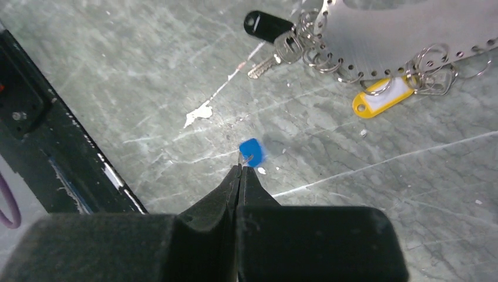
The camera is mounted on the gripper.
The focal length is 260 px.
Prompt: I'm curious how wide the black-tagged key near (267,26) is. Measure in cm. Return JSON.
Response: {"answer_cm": 2.2}

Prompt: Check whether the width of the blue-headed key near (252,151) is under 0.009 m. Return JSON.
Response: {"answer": false}

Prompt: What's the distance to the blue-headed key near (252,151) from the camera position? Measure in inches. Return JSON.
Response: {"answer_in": 8.8}

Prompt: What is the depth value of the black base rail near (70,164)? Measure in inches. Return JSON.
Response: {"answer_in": 12.0}

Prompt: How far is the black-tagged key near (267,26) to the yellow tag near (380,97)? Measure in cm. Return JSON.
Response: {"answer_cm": 11.1}

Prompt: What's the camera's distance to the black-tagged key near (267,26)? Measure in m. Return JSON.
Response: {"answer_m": 0.221}

